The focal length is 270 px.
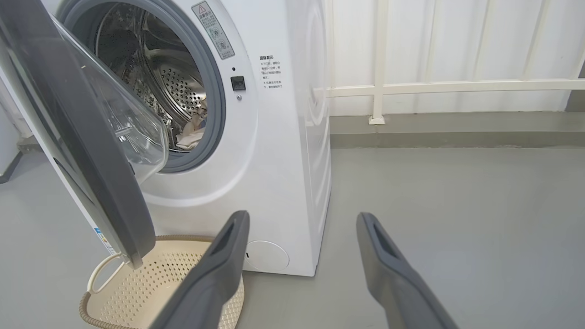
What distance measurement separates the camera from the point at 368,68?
3.698 ft

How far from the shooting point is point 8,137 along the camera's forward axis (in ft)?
4.483

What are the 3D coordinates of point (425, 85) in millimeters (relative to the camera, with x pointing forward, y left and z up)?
(1117, -548, 325)

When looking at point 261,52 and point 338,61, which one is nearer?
point 261,52

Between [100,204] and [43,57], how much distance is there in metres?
0.119

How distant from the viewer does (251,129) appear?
1.532 ft

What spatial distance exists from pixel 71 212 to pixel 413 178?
128.0 centimetres

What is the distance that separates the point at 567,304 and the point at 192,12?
846 mm

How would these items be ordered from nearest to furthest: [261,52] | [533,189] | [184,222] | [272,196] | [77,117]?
[77,117], [261,52], [272,196], [184,222], [533,189]

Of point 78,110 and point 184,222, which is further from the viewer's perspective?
point 184,222

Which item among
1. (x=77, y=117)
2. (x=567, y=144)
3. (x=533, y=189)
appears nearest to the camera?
(x=77, y=117)

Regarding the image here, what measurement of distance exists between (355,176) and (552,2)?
0.951 metres

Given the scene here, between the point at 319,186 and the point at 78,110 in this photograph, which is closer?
the point at 78,110

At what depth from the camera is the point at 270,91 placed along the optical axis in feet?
1.349

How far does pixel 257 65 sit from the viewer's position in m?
0.397

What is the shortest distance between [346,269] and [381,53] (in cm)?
82.4

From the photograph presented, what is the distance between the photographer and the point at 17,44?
17.7cm

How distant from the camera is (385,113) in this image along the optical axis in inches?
50.78

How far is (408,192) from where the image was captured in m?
0.895

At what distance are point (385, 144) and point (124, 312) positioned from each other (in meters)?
1.074

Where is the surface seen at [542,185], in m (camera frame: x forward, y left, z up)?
(0.840, -0.807, -0.067)

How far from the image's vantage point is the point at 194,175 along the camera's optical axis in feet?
1.789

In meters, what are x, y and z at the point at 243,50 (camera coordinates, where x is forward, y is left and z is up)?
(0.405, 0.073, 0.169)
